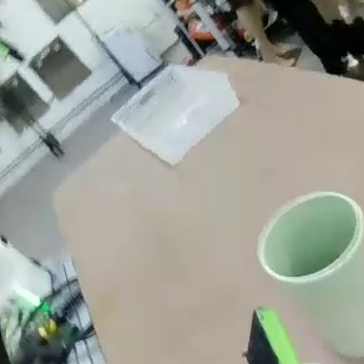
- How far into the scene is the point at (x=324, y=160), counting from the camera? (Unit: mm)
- approximately 646 mm
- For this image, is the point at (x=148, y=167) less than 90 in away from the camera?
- yes
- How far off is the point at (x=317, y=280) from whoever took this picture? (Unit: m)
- approximately 0.318 m
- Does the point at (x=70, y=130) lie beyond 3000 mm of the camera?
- yes
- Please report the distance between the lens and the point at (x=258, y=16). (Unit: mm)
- approximately 2469 mm
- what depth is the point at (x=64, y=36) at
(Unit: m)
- approximately 3.870 m
